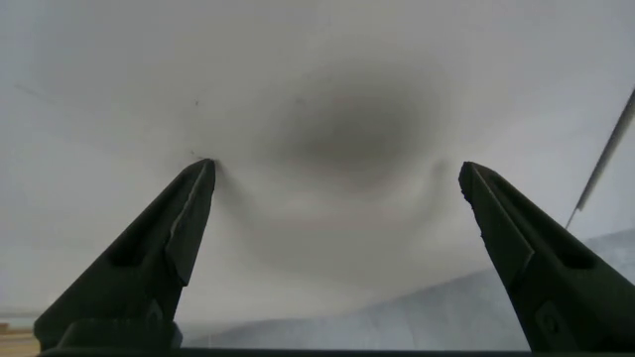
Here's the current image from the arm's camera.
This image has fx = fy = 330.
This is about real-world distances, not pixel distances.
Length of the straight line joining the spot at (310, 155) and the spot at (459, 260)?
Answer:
22.0 cm.
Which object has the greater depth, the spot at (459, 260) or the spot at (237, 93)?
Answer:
The spot at (459, 260).
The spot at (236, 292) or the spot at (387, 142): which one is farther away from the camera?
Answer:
The spot at (236, 292).
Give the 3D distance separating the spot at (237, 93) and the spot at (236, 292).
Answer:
20.9 cm.
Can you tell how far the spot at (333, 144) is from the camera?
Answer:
12.5 cm.
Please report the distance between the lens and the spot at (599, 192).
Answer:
21.4 cm.
